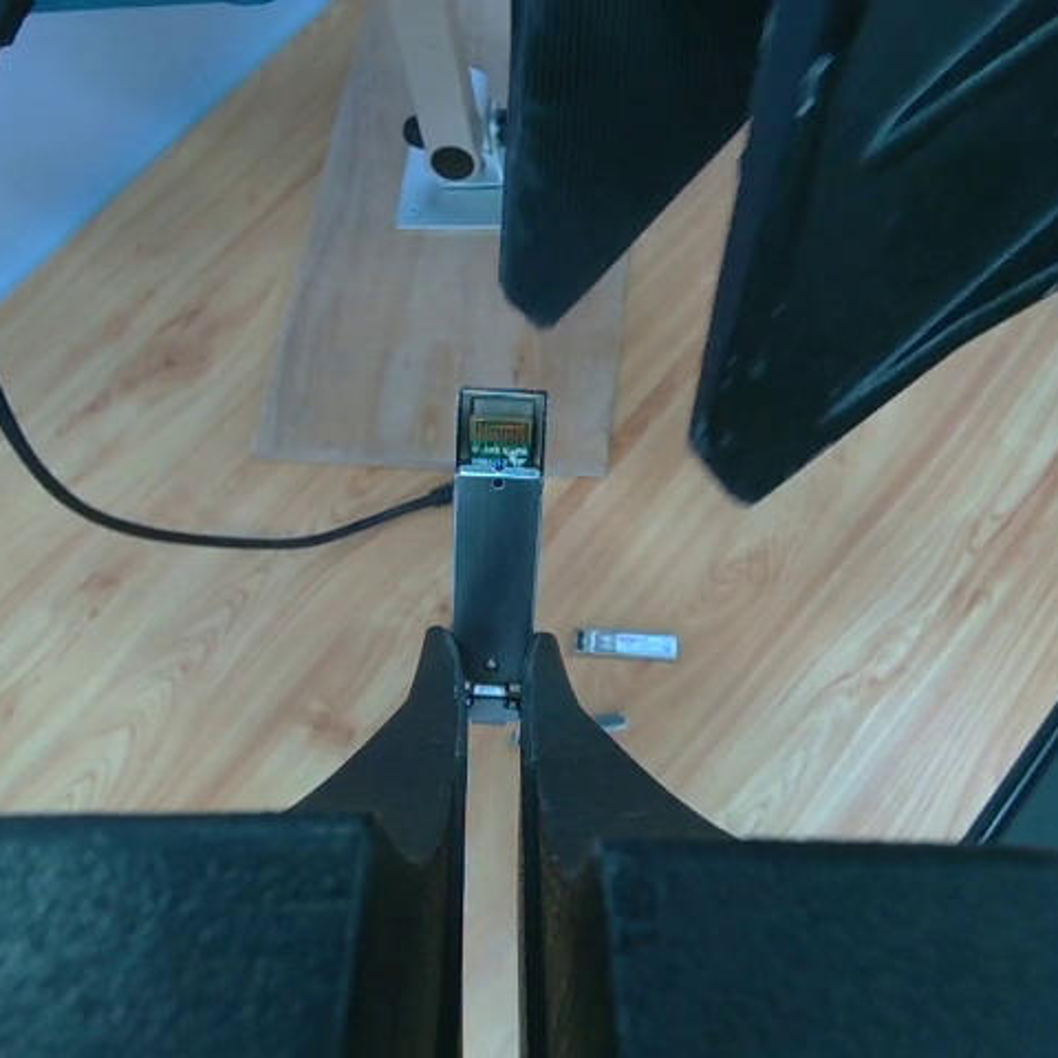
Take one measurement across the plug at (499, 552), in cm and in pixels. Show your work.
Physical size ≈ 1.3 cm
Endpoints: (454, 550), (537, 555)
Size in the image = √((537 - 454)² + (555 - 550)²) = 83 px
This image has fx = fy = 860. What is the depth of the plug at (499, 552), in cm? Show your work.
Depth = focal length · physical size / size in the image = 860 · 1.3 / 83 = 13.5 cm
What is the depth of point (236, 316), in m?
0.59
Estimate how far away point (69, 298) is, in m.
0.62
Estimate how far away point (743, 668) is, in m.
0.46
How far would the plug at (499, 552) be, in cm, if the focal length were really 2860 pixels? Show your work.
Depth = focal length · physical size / size in the image = 2860 · 1.3 / 83 = 44.8 cm
